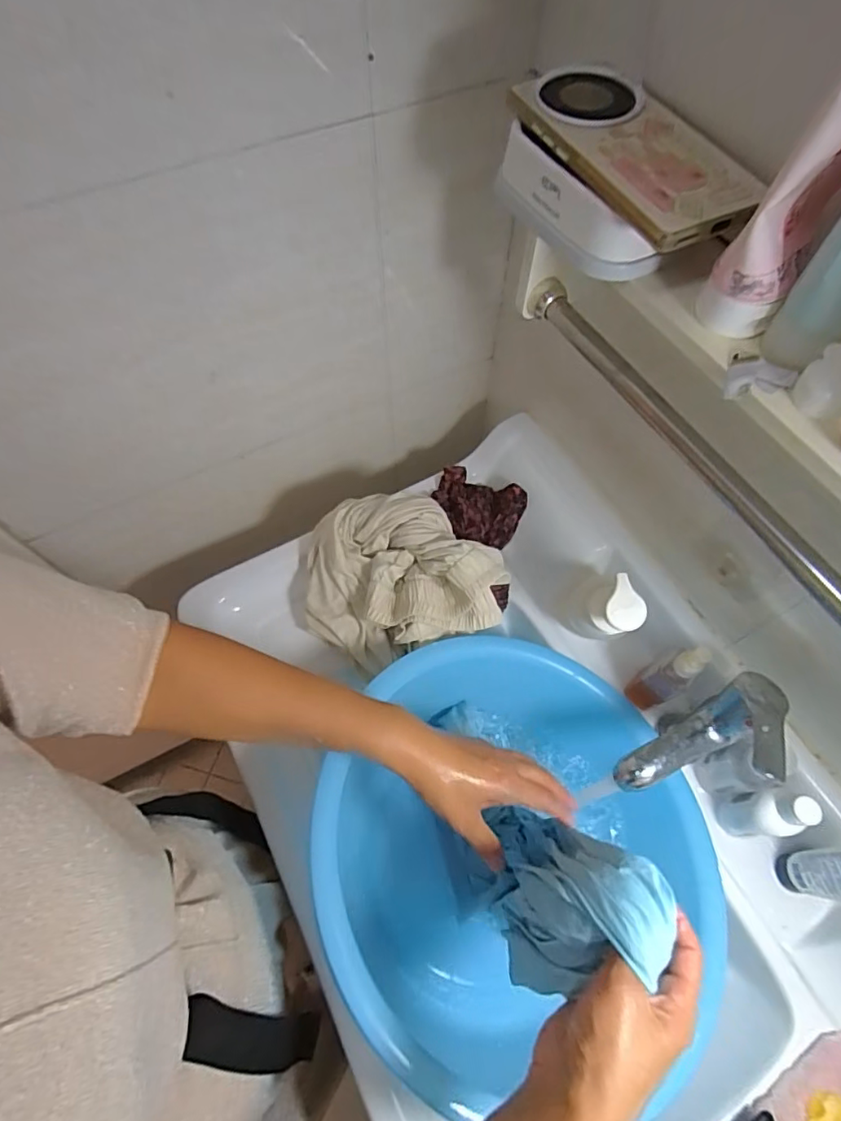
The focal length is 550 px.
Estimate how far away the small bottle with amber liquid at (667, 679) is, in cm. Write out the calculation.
Endpoints: (628, 700), (711, 654)
Physical size ≈ 9.3 cm
Size in the image = √((711 - 628)² + (700 - 654)²) = 95 px
Distance from the camera = focal length × physical size / size in the image = 550 × 9.3 / 95 = 53.8 cm
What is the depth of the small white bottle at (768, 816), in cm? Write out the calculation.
Endpoints: (716, 822), (821, 807)
Physical size ≈ 9.7 cm
Size in the image = √((821 - 716)² + (822 - 807)²) = 106 px
Distance from the camera = focal length × physical size / size in the image = 550 × 9.7 / 106 = 50.3 cm
